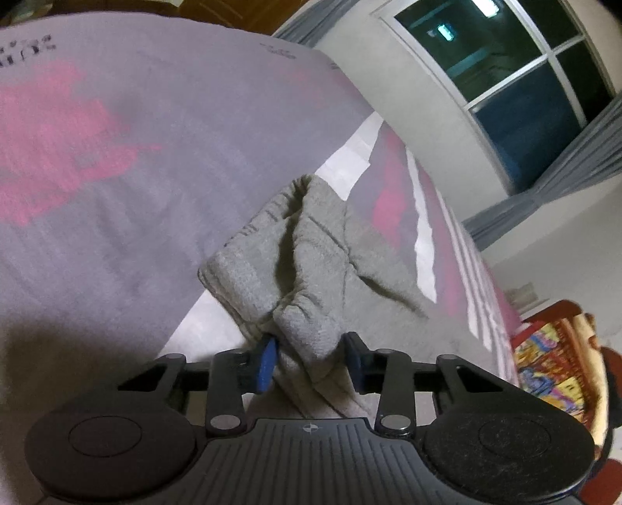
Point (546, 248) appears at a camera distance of 1.80 meters.
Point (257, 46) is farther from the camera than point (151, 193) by 0.24 meters.
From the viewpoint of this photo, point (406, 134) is 1.70 meters away.
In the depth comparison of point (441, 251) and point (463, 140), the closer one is point (441, 251).
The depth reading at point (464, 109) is 1.53 meters.
